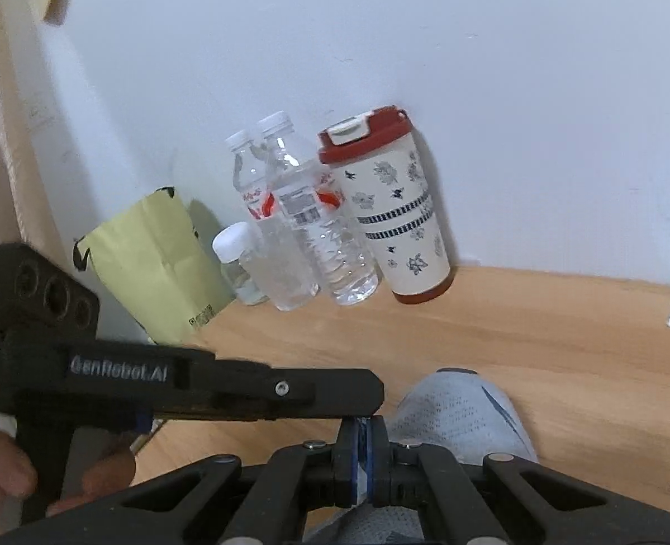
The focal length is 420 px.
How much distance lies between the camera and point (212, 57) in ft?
1.657

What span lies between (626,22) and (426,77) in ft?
0.590

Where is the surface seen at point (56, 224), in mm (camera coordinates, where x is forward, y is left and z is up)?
(838, 669, 140)

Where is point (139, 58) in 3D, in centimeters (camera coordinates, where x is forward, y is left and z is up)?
(63.5, 36.2, 40.4)

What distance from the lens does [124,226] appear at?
56.8 centimetres

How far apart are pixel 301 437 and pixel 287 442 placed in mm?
13

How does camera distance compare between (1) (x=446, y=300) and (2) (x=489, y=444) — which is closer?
(2) (x=489, y=444)

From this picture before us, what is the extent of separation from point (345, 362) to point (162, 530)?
1.088 ft

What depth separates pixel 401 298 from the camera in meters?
0.420

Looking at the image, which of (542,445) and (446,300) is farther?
(446,300)

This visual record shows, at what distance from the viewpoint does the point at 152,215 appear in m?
0.595

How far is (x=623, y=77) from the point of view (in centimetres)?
21.2

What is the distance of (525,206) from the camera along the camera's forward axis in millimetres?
338

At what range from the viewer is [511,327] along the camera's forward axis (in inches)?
12.52

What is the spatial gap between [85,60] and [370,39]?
0.849m

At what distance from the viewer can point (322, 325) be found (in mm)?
458

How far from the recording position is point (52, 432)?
139mm

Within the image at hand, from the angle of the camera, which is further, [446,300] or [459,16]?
[446,300]

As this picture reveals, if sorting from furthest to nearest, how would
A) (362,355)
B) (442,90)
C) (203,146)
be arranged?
(203,146), (362,355), (442,90)

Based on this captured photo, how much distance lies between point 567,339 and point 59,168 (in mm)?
1079

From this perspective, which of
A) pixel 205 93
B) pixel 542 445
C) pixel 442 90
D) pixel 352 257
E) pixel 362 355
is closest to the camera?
pixel 542 445

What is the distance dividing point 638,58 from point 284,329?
448 mm

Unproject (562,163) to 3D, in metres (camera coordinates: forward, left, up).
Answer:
(0.289, -0.178, 0.093)
